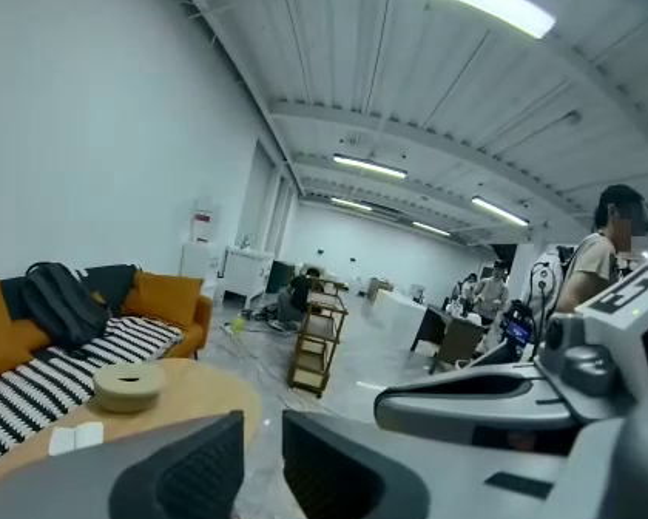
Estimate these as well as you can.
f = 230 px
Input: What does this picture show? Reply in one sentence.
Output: It shows a large white-walled indoor workspace seen past dark gripper fingers, with a sofa and round table on the left, a wheeled-cart-like wooden shelf in the middle, and people and machines on the right.
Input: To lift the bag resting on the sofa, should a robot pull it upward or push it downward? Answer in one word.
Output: Upward
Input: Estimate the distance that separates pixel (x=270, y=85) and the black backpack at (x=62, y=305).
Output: 10.2 ft
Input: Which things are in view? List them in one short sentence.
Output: There is a sofa with cushions, a striped throw, a dark bag, a round wooden table, a wooden shelf, people, robotic equipment and ceiling lights.
